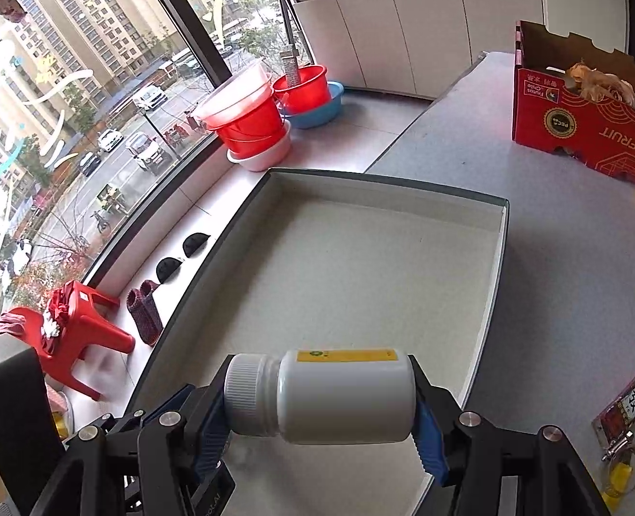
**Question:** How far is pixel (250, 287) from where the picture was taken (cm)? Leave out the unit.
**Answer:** 23.8

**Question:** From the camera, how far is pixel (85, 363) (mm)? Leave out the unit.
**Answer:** 1097

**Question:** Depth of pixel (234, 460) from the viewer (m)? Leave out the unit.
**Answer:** 0.161

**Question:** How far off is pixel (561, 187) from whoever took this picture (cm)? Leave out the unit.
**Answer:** 19.6

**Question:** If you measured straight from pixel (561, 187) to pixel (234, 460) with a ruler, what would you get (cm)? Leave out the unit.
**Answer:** 34.6

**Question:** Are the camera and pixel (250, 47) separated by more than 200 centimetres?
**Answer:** no

